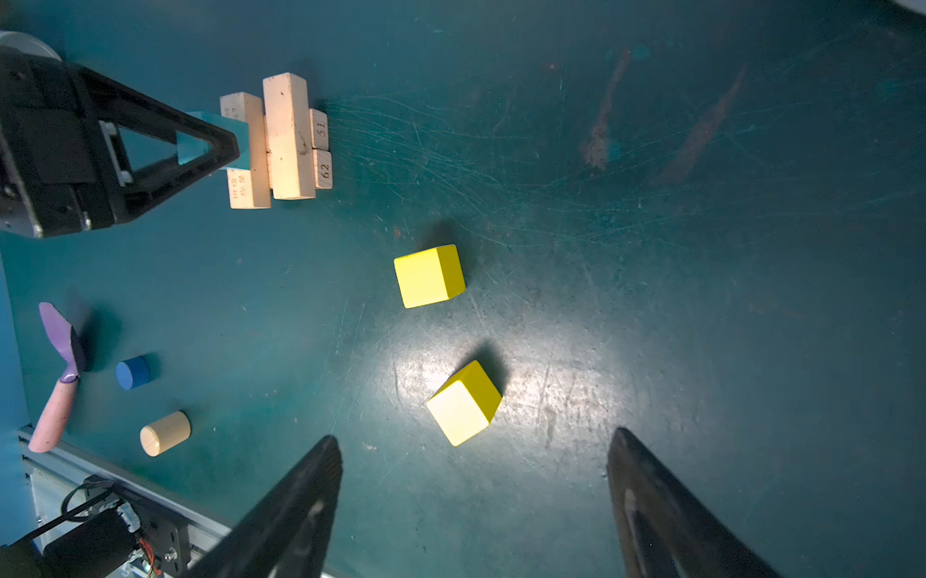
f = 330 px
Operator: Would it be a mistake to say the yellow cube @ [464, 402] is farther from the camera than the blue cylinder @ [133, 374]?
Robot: Yes
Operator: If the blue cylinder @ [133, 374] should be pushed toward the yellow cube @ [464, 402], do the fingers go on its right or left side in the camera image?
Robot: Left
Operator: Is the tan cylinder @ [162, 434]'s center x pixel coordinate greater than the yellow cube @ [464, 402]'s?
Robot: No
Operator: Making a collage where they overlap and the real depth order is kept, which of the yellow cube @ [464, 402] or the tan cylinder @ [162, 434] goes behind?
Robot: The tan cylinder
